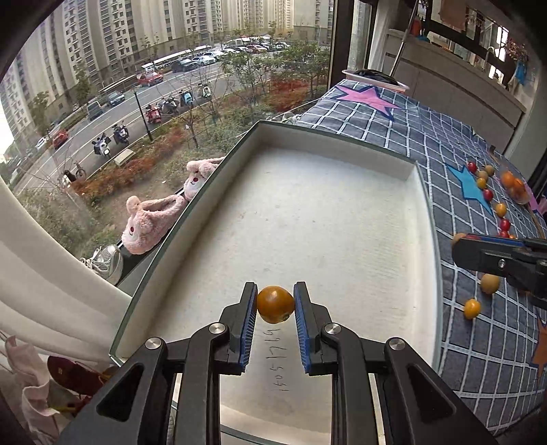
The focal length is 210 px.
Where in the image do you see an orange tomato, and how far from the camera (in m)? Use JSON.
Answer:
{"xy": [275, 304], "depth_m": 0.107}

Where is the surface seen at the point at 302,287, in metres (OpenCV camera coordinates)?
(0.015, 0.029, 0.114)

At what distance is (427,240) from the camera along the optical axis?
158 mm

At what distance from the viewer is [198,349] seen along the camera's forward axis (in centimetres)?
6.5

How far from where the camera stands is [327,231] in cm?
18.3

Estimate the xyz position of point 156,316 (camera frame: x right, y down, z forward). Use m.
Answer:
(-0.092, 0.063, 0.135)

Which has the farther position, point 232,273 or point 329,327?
point 232,273

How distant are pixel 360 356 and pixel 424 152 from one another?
36.8cm

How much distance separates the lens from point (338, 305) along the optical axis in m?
0.145

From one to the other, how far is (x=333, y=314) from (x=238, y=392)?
0.087 m

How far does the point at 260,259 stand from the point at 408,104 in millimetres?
608

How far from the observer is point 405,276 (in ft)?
0.518

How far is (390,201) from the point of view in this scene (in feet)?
0.680

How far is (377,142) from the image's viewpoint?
283 millimetres

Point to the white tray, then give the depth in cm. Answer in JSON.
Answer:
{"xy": [325, 219], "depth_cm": 19.0}

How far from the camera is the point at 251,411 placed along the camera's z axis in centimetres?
10.2

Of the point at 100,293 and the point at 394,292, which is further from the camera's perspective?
the point at 100,293

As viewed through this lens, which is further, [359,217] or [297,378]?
[359,217]

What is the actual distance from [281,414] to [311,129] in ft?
0.909
